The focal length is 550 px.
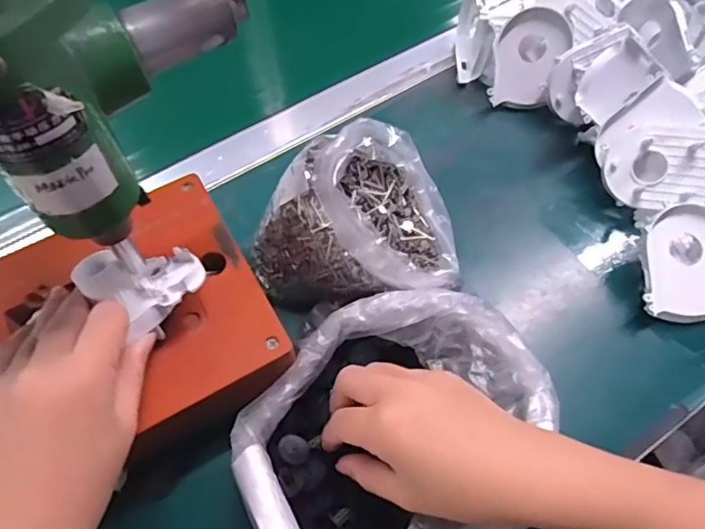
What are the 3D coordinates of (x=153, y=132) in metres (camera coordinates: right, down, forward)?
(-0.428, -0.285, 1.181)

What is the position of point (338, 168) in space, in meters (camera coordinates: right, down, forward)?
(-0.008, -0.057, 0.328)

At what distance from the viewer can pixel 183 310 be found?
0.334 m

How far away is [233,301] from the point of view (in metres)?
0.336

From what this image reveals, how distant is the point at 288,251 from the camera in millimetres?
375

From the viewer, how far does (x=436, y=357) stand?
0.364 meters

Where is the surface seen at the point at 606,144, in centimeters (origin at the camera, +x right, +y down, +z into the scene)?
(19.9, -9.4, 43.3)

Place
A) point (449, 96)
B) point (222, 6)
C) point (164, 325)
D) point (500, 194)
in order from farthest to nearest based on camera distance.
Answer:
point (449, 96)
point (500, 194)
point (164, 325)
point (222, 6)

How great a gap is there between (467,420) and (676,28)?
14.52 inches

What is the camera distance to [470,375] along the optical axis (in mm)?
352

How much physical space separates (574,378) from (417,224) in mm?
153

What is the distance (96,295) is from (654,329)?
372mm

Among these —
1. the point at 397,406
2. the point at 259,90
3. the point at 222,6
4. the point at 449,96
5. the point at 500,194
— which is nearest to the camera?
the point at 222,6

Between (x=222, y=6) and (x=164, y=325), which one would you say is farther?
(x=164, y=325)

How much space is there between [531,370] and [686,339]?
13.7 centimetres

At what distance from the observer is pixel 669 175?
41.8 centimetres

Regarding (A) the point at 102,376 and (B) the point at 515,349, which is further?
(B) the point at 515,349

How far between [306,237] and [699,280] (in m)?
0.282

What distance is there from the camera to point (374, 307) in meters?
0.349

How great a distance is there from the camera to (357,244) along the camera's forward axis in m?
0.346

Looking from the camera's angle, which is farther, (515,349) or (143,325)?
(515,349)

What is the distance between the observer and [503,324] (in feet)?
1.156

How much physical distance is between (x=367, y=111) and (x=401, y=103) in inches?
1.26
